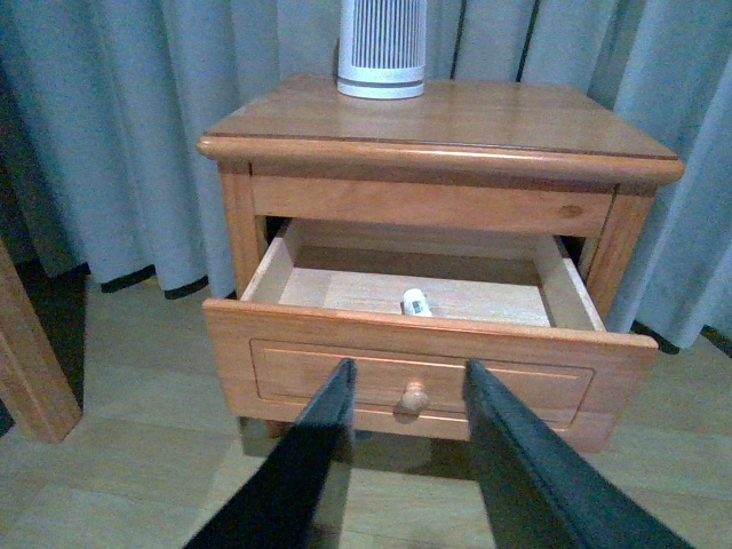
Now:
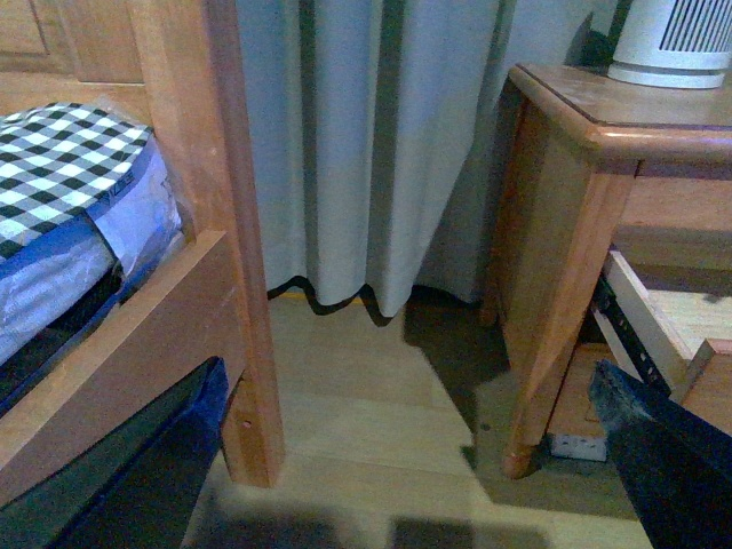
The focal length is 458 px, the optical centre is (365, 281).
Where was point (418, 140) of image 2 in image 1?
hidden
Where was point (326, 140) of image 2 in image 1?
hidden
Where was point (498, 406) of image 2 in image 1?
hidden
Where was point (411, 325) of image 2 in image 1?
hidden
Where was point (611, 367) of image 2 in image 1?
on the gripper
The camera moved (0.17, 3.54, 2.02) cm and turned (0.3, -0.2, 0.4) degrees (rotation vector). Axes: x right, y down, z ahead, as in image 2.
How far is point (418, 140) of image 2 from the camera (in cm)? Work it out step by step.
Match in image 1: hidden, so can't triangulate
Depth: about 72.7 cm
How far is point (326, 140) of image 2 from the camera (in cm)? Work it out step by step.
Match in image 1: hidden, so can't triangulate
Depth: about 73.5 cm
